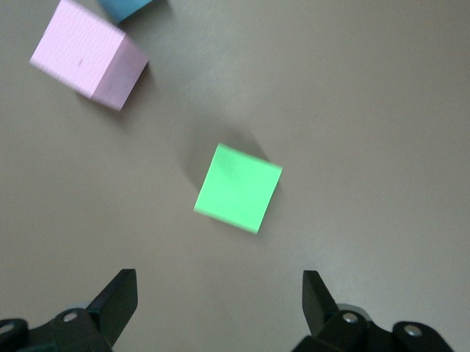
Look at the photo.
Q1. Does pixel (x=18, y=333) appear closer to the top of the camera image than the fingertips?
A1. No.

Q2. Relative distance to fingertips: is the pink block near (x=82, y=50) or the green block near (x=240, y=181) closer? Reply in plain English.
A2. My pick is the green block.

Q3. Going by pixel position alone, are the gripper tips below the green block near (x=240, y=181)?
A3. Yes.

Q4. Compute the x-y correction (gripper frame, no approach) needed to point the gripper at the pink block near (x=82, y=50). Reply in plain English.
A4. Shift 0.121 m to the left and 0.164 m up.

